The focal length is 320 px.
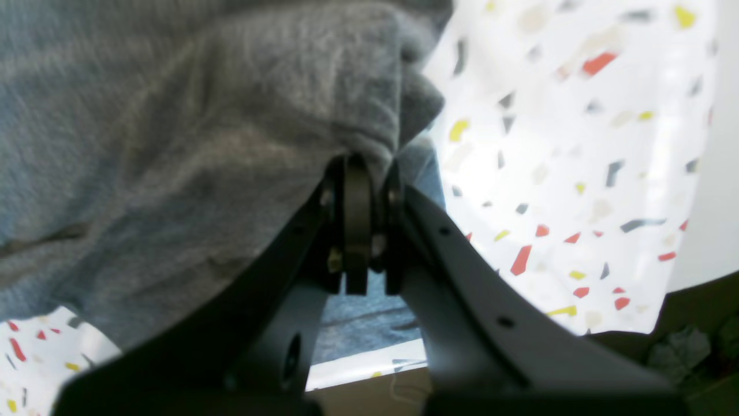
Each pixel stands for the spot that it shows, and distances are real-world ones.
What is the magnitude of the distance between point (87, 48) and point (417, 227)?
0.13m

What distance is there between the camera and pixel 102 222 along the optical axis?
0.438 feet

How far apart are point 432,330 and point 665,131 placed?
0.17 metres

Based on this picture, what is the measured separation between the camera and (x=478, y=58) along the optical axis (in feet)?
0.44

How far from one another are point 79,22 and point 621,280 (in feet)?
0.95

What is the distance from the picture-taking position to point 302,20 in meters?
0.10

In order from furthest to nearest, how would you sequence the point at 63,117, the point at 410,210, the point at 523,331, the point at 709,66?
the point at 709,66 > the point at 63,117 > the point at 410,210 > the point at 523,331

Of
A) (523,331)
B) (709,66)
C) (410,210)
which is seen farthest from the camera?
(709,66)

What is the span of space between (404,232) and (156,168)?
107 millimetres

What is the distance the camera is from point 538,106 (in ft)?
0.47

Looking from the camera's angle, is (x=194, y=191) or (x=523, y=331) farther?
(x=194, y=191)

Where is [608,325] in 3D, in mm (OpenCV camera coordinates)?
(159, 78, 209)

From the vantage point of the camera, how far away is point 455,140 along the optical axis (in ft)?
0.49

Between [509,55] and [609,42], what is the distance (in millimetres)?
45

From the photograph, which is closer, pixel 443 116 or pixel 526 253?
pixel 443 116

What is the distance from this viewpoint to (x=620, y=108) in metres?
0.15

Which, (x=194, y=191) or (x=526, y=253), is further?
(x=526, y=253)

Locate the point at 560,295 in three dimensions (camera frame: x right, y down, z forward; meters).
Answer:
(0.118, 0.054, 0.194)

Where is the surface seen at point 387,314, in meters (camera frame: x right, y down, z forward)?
(0.010, 0.057, 0.171)

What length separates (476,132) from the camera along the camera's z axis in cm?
14.7

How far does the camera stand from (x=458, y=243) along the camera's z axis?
78 millimetres

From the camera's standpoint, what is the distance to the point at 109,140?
0.12 m

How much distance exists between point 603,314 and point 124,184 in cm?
27.6
